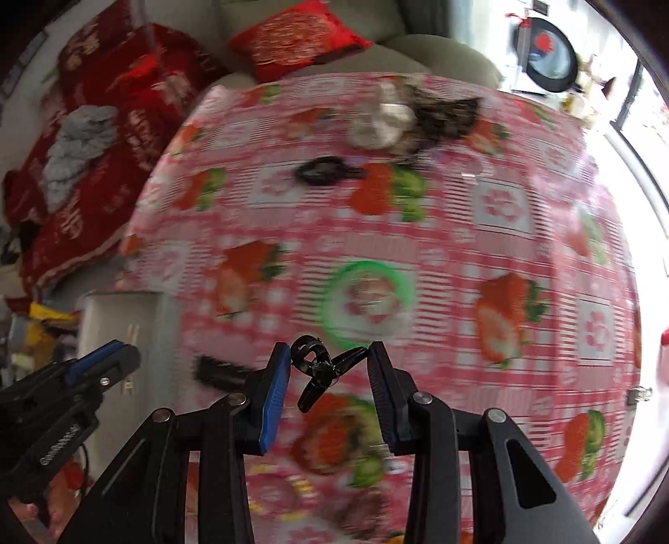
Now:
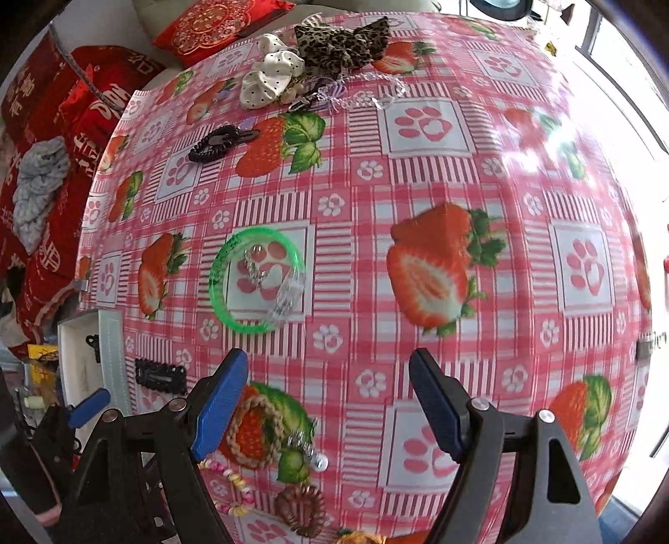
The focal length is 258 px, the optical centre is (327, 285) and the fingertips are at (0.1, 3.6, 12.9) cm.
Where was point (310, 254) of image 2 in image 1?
[415, 293]
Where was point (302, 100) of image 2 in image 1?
[409, 156]
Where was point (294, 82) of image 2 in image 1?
[400, 136]
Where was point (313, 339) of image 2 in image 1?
[411, 362]
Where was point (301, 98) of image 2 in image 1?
[407, 155]
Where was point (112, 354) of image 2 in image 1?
[165, 343]
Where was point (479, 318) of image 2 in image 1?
[525, 359]
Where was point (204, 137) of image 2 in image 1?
[309, 160]
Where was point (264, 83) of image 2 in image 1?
[378, 129]
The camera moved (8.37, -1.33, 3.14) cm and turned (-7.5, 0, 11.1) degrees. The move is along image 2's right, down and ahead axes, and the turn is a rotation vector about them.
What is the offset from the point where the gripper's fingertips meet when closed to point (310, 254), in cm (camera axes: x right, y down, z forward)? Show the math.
Match in image 1: (415, 293)
Lens distortion: small
With the camera's turn undone = (415, 293) rotated by (7.5, 0, -11.1) degrees = (412, 242)
Disparity in x = 412 - 310 = 102 px
Pixels from centre = 412 - 327 = 85 px
Depth = (focal length × move right - pixels from centre × move ahead) / disparity = (258 × 8.37 - 85 × 3.14) / 102 = (2159.46 - 266.9) / 102 = 1892.56 / 102 = 18.6 cm
Right of the camera = (x - centre x) × depth / focal length = (310 - 327) × 18.6 / 258 = -1.2 cm
Down from the camera = (y - centre y) × depth / focal length = (254 - 285) × 18.6 / 258 = -2.2 cm
Offset = (right, down, depth) - fingertips = (-1.2, -2.2, 18.6) - (0.1, 3.6, 12.9) = (-1.3, -5.8, 5.7) cm
Would closing now pinch that exact spot? no
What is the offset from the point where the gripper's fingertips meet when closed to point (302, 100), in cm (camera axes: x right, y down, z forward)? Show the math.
Match in image 1: (409, 156)
Lens distortion: too large to triangulate
Depth by eye ≈ 19.9 cm
Right of the camera ≈ -2.4 cm
Down from the camera ≈ -17.7 cm
Offset = (right, down, depth) - fingertips = (-2.4, -17.7, 19.9) - (0.1, 3.6, 12.9) = (-2.5, -21.3, 7.0) cm
Would closing now pinch that exact spot? no
